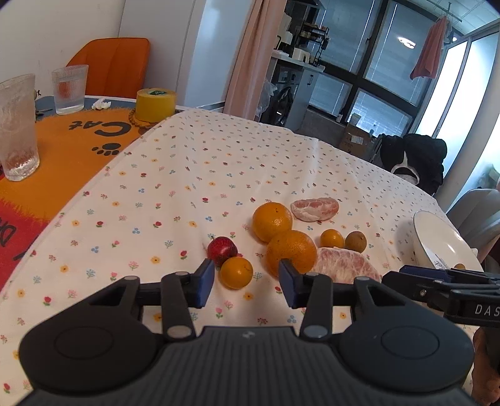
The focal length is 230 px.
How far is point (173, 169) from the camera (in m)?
0.253
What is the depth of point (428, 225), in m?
0.307
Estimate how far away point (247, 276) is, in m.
0.172
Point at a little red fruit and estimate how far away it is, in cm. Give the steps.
Position in the image: (221, 248)
Endpoints: (213, 239), (227, 259)
Size in the image = √((227 − 213)² + (259 − 239)²) = 24 px
Physical size ≈ 1.9 cm
Distance = focal length × physical size ÷ size in the image = 230 × 1.9 ÷ 24 = 18.2 cm
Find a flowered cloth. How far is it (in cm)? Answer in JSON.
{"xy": [186, 185], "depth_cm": 23.8}
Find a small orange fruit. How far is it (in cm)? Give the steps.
Position in the image: (294, 245)
Endpoints: (266, 255), (316, 249)
Size in the image = √((316 − 266)² + (255 − 249)²) = 50 px
Physical size ≈ 4.2 cm
Distance = focal length × physical size ÷ size in the image = 230 × 4.2 ÷ 50 = 19.3 cm
